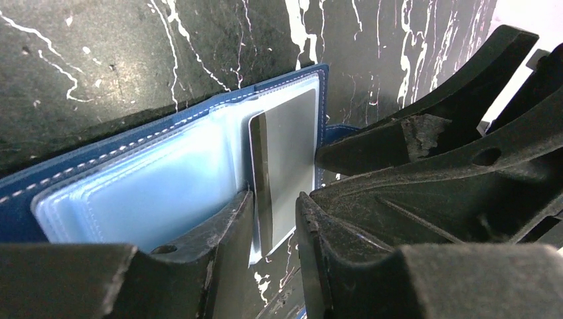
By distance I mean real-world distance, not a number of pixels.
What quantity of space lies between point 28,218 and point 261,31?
10.6 centimetres

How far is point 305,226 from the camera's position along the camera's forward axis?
103mm

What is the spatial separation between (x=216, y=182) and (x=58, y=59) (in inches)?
2.70

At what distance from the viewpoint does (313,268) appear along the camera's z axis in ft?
0.260

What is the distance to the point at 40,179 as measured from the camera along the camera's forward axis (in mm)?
78

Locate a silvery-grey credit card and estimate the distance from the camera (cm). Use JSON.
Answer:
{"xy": [285, 153], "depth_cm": 15.5}

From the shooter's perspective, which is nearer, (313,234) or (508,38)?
(313,234)

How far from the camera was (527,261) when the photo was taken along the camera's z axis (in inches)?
1.29

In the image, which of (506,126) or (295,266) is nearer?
(506,126)

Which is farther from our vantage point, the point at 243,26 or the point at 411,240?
the point at 411,240

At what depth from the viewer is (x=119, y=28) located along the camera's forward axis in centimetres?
8.4

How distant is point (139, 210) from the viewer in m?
0.099

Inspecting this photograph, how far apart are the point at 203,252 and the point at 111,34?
0.068 meters

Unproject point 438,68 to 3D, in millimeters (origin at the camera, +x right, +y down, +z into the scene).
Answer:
(200, -116, 350)

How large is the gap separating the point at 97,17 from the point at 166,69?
0.024 m

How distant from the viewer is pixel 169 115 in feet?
0.344

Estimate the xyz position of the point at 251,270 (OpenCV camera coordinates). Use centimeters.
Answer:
(-1.5, 6.8, 18.1)

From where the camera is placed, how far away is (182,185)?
11.1 centimetres
